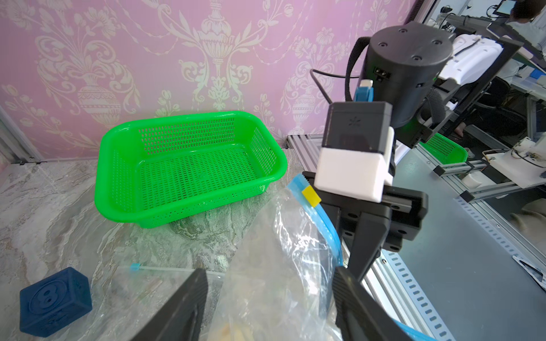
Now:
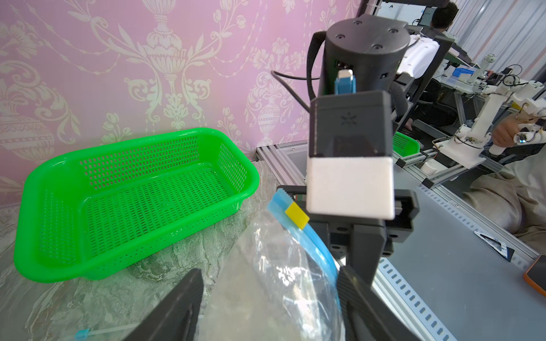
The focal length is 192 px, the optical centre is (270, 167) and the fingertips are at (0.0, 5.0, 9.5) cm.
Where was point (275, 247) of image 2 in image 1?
[290, 218]
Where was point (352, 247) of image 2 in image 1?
[356, 231]
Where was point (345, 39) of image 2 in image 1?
[386, 48]
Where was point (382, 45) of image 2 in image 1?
[422, 57]
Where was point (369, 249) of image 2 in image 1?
[371, 235]
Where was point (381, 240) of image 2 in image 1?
[384, 229]
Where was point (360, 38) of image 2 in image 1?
[401, 47]
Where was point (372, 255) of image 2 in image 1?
[373, 240]
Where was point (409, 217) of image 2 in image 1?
[418, 217]
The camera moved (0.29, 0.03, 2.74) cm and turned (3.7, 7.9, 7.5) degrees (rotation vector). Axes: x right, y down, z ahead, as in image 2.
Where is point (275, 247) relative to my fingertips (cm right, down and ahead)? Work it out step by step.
Same point in image 1: (290, 218)
Lens distortion: small
Corrected for the turn = (290, 218) rotated by (-3.7, -7.9, -7.5) degrees = (271, 230)
Parallax in y = 230 - 247 = -17 px
Pixels from centre = 230 - 167 = 63 px
Depth = (focal length * move down - pixels from centre * move ahead) / parallax = (192 * 0.03 - 63 * 2.74) / (-17) = (5.76 - 172.62) / (-17) = -166.86 / (-17) = 9.8 cm
Right of the camera ~ 0.2 cm
Down from the camera ~ 3.9 cm
From the fingertips = (right, down, depth) - fingertips = (0.2, 3.9, 9.8) - (0.0, 5.0, 9.5) = (0.2, -1.1, 0.3) cm
Between the fingers? maybe
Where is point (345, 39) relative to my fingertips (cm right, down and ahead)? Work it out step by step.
Same point in image 1: (386, 48)
Lens distortion: small
Corrected for the turn = (386, 48) rotated by (-3.7, -7.9, -7.5) degrees = (335, 60)
Parallax in y = 60 - 39 = 21 px
Pixels from centre = 60 - 167 = -107 px
Depth = (focal length * move down - pixels from centre * move ahead) / parallax = (192 * 0.03 - (-107) * 2.74) / 21 = (5.76 - (-293.18)) / 21 = 298.94 / 21 = 14.2 cm
Right of the camera ~ 5.5 cm
Down from the camera ~ -8.9 cm
From the fingertips = (right, down, depth) - fingertips = (5.5, -8.9, 14.2) - (0.0, 5.0, 9.5) = (5.5, -13.9, 4.7) cm
Between the fingers? no
